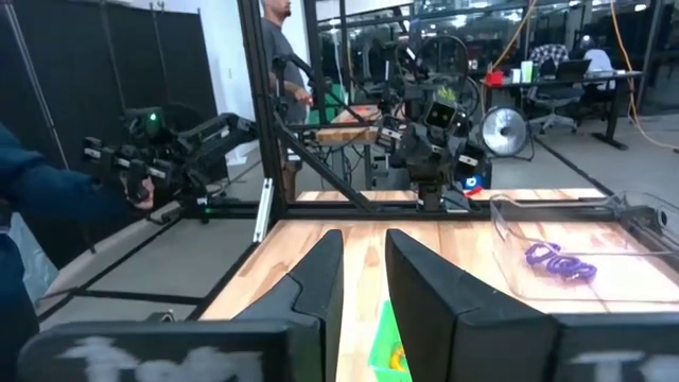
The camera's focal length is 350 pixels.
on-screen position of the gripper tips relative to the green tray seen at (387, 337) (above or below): Above
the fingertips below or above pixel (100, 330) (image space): Above
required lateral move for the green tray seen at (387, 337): Right
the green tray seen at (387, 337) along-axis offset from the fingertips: 0.230 m
